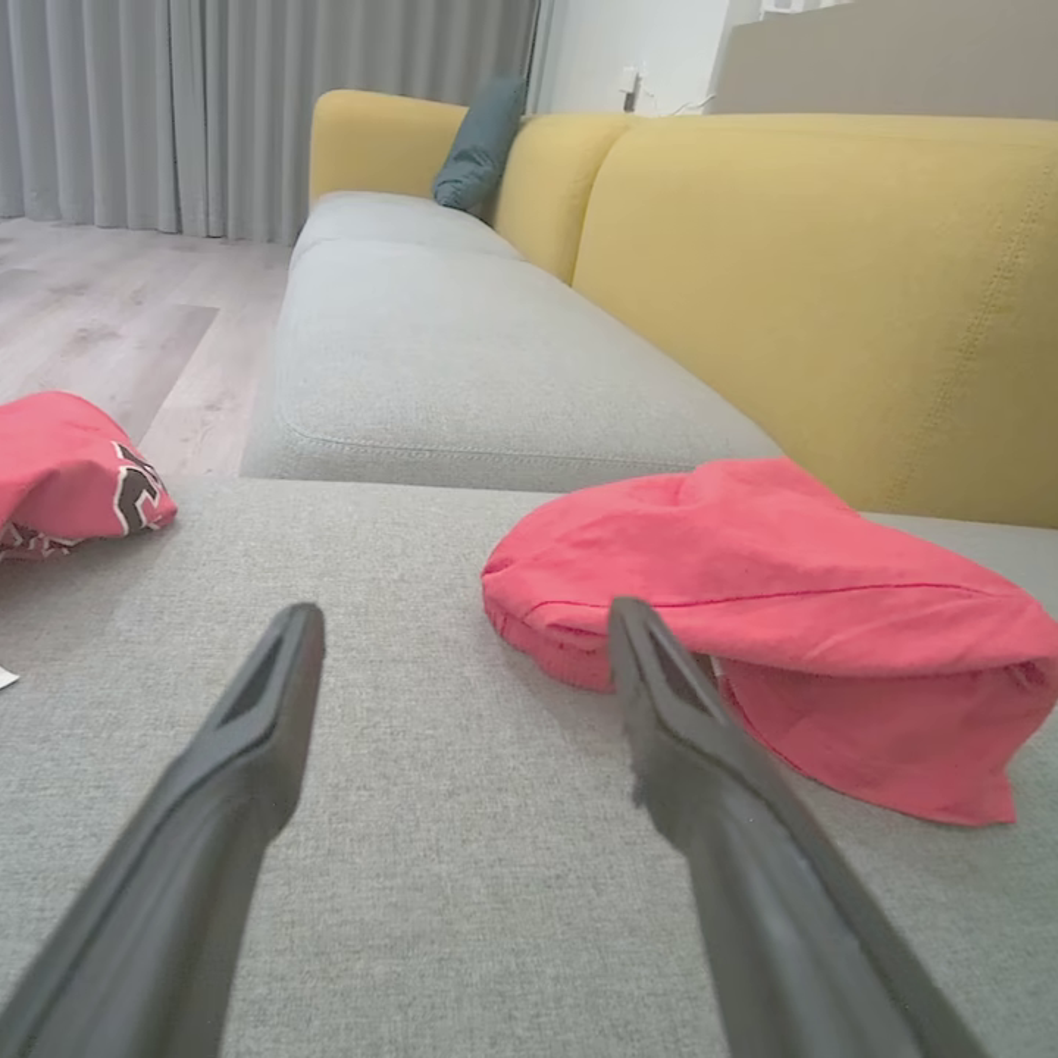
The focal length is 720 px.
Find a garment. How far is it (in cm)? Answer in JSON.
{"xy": [772, 616], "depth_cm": 25.5}
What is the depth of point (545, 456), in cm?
66.6
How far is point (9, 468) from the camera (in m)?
0.29
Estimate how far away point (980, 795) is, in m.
0.26
